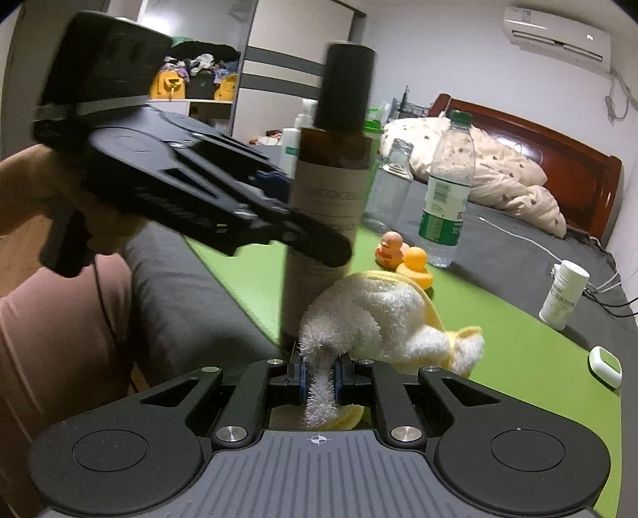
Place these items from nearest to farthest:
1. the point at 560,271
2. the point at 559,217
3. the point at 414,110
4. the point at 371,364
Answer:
the point at 371,364, the point at 560,271, the point at 559,217, the point at 414,110

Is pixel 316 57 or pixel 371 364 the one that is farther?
pixel 316 57

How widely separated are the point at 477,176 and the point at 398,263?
2.819 feet

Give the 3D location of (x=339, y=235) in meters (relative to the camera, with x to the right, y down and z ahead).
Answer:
(0.012, -0.021, 0.157)

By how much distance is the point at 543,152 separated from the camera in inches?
56.23

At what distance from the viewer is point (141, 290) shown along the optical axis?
0.859ft

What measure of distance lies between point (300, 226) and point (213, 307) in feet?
0.439

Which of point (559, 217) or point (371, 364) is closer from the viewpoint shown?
point (371, 364)

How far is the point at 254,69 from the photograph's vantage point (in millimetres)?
1958

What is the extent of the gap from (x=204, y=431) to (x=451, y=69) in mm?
2682

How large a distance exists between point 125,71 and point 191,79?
238.9cm

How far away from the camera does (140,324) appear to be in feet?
0.834

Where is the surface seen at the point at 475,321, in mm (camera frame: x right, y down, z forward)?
(171, 50, 290)

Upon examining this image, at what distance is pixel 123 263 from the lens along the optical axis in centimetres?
30.0

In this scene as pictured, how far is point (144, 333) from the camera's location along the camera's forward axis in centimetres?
24.2

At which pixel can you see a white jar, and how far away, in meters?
(564, 295), 0.282 meters

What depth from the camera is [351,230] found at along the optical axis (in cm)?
16.2

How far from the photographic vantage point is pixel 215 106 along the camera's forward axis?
2.097 metres
